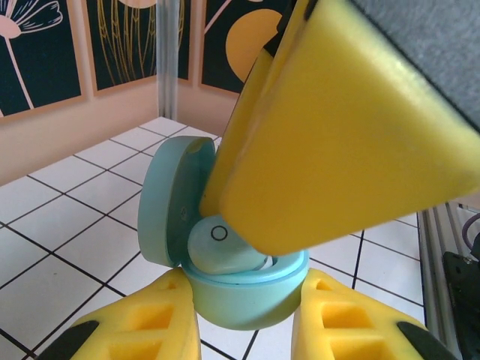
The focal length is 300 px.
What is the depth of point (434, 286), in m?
0.455
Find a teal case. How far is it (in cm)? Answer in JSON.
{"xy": [247, 300], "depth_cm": 8.0}
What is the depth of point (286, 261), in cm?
8.4
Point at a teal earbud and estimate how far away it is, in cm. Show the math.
Position in the image: (225, 247)
Endpoints: (193, 228), (242, 271)
Size in the image = √((242 - 193)² + (271 - 228)²) = 65 px
Actual size ≈ 1.8 cm
Distance from the camera = focal length · actual size / size in the image = 300 · 1.8 / 65 = 8.3 cm
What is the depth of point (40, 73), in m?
0.529
